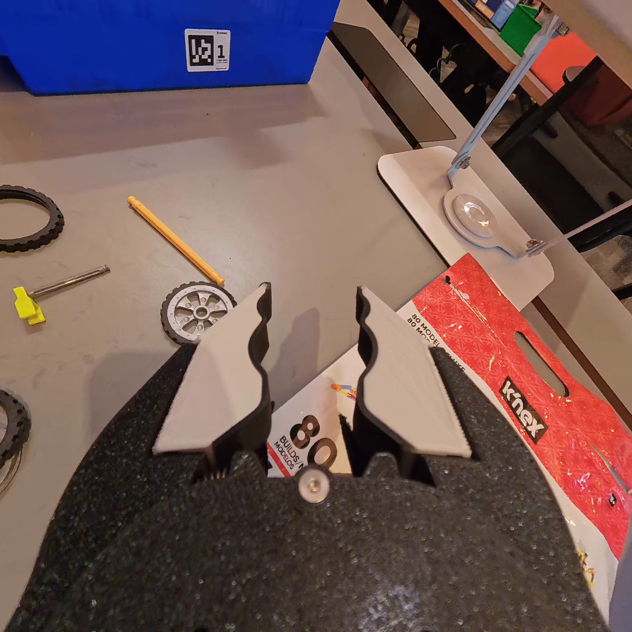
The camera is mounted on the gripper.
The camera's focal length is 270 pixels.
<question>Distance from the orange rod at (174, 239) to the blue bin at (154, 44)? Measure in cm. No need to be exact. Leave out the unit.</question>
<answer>16</answer>
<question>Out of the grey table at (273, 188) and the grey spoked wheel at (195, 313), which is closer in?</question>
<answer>grey spoked wheel</answer>
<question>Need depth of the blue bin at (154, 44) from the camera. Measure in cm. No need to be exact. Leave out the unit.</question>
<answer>21</answer>
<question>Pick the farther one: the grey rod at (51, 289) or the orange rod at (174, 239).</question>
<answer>orange rod</answer>
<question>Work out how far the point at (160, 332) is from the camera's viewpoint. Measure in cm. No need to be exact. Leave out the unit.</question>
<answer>16</answer>
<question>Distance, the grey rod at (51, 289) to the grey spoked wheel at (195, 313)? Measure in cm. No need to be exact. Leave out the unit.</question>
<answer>8</answer>
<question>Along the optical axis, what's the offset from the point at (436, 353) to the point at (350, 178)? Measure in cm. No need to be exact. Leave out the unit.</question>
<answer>19</answer>
